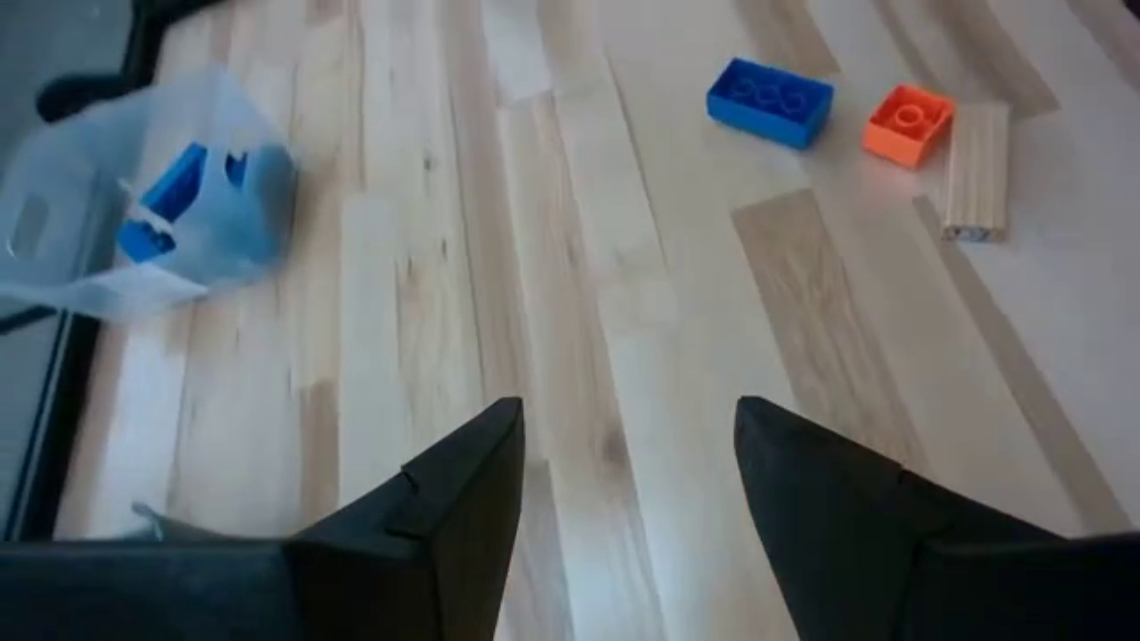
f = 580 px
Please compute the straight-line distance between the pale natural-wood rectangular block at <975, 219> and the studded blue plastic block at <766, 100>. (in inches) 5.2 inches or so.
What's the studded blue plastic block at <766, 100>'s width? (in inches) My estimate is 1.6 inches.
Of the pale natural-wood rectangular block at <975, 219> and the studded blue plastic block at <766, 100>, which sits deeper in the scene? The studded blue plastic block is more distant.
